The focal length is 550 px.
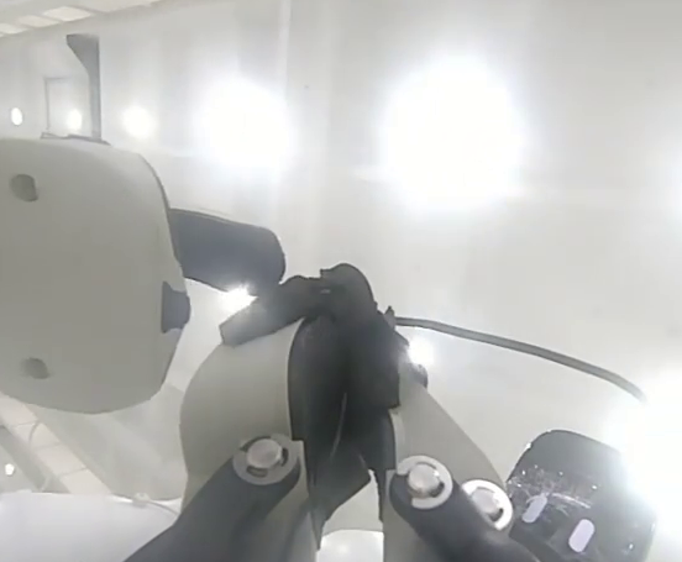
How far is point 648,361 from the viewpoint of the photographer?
12.449 feet

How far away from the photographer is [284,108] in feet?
17.747

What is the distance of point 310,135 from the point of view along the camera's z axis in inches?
207.39

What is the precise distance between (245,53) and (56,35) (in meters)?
2.617

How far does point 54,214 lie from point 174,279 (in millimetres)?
29

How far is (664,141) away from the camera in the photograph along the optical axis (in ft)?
11.815

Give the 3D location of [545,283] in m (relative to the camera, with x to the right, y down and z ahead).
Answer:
(1.549, 0.047, 4.116)

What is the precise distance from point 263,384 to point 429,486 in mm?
41

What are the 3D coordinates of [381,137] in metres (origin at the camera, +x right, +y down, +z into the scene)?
(0.355, -1.181, 4.856)

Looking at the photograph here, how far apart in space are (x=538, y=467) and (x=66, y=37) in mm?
7368

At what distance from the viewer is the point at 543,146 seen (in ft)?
13.307

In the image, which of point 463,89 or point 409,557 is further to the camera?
point 463,89

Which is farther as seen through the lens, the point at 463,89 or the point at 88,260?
the point at 463,89

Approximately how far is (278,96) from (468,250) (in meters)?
2.390

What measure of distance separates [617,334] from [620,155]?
123.2 centimetres

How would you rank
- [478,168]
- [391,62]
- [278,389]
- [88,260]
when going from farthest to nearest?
[391,62]
[478,168]
[88,260]
[278,389]

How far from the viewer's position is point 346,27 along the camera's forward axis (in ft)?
16.422

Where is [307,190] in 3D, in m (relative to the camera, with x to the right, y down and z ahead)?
(-0.308, -0.804, 5.315)

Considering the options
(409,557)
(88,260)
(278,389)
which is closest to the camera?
(409,557)

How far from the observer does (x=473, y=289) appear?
175.35 inches

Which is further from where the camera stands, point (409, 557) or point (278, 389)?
point (278, 389)

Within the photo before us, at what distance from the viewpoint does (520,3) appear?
409.4 centimetres

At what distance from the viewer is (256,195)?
5.632 meters
